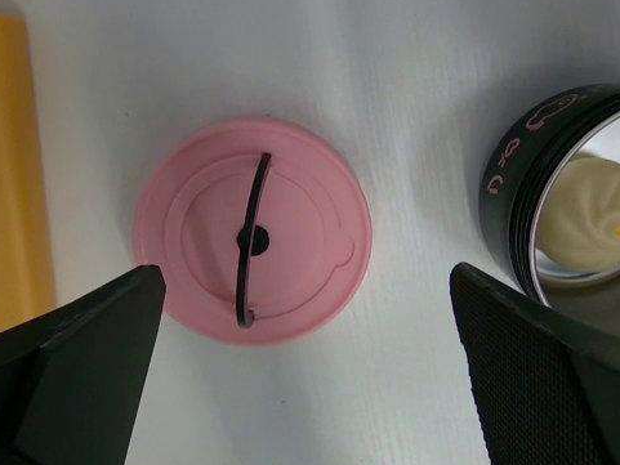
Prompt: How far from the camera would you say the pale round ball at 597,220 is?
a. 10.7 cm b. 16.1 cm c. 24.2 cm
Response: c

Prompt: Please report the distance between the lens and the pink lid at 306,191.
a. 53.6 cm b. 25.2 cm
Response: b

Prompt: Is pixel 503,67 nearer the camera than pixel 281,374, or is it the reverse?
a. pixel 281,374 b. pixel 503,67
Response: b

